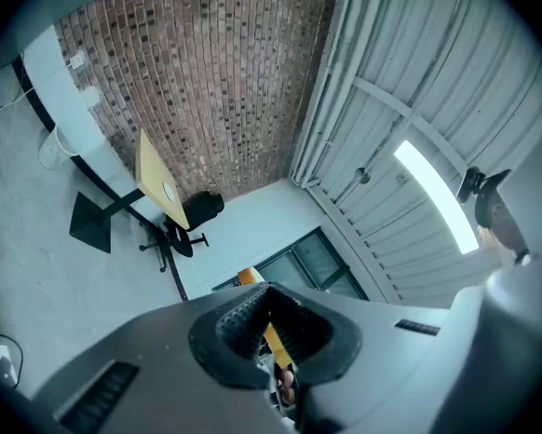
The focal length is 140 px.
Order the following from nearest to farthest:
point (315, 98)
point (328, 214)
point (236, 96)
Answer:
point (236, 96)
point (315, 98)
point (328, 214)

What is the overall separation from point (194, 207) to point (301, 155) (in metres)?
1.877

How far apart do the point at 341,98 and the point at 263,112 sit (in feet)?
2.961

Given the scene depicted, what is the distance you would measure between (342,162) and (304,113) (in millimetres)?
983

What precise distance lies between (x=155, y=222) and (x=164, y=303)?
1126 mm

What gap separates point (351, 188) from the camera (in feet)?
6.983

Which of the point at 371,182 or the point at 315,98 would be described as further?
the point at 371,182

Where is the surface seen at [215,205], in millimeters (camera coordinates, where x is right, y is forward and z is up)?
(-866, 2105, 179)

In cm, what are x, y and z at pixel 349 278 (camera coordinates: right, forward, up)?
(156.4, 248.9, -124.4)

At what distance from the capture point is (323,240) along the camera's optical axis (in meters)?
2.838

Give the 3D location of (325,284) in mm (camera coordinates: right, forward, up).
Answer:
(1037, 2464, -1294)

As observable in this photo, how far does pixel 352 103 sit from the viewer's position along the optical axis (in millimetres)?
1417

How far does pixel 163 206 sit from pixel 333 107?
75.74 inches

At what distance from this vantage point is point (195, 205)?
1.812 metres

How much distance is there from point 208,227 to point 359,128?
2725 millimetres

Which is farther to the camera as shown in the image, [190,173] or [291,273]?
[291,273]

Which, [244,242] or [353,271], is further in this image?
[353,271]

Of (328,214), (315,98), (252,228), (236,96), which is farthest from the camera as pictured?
(328,214)

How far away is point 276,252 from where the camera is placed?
2260 mm

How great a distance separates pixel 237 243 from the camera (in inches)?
86.12

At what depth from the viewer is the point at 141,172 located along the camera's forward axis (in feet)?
1.726

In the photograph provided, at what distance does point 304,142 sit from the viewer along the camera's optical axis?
2.023m

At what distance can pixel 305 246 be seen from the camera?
2.800m
